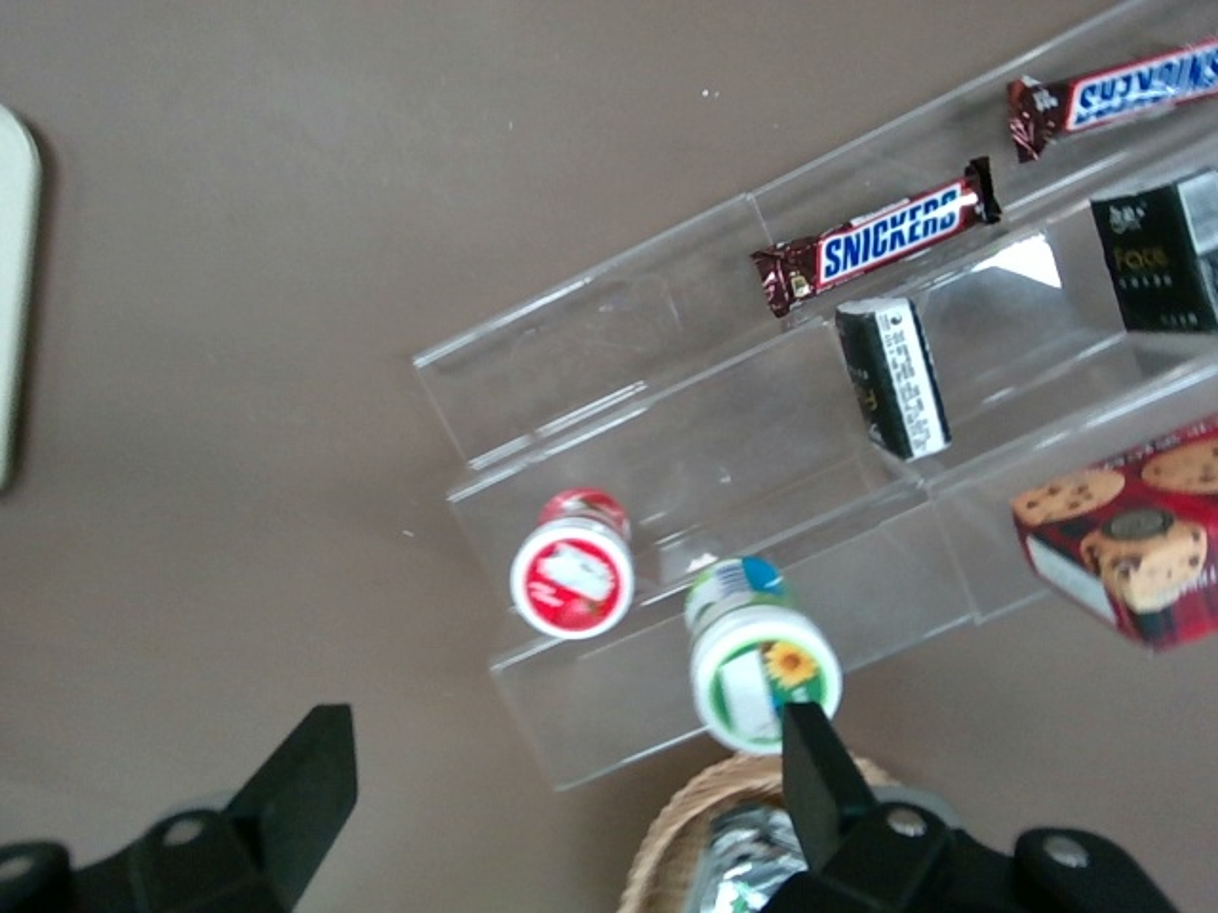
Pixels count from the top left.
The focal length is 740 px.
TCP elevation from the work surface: 34.3 centimetres
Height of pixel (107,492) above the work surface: 0.0 centimetres
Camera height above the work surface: 48.5 centimetres
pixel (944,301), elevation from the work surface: 2.1 centimetres
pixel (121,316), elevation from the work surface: 0.0 centimetres
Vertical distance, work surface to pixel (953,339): 2.1 centimetres
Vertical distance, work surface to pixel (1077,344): 3.6 centimetres
